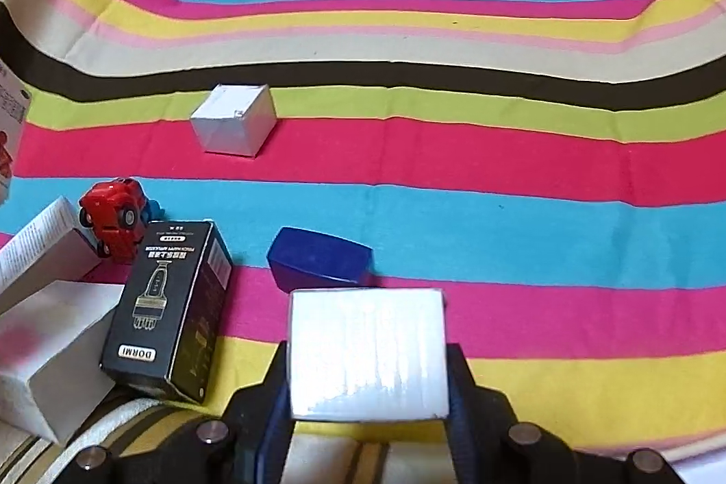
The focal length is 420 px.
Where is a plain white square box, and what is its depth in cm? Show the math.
Location: (366, 352)
Endpoints: (288, 357), (445, 354)
Apparent size = sqrt((445 - 288)**2 + (357 - 354)**2) = 157 px
Actual size ~ 3.7 cm
Distance = focal length * actual size / apparent size = 420 * 3.7 / 157 = 9.9 cm
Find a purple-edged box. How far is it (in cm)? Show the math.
Location: (305, 259)
Endpoints: (268, 259), (371, 259)
Apparent size = 371 - 268 = 103 px
Actual size ~ 4.9 cm
Distance = focal length * actual size / apparent size = 420 * 4.9 / 103 = 20.0 cm
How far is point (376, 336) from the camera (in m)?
0.098
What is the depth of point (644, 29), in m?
0.342
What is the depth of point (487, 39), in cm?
37.1
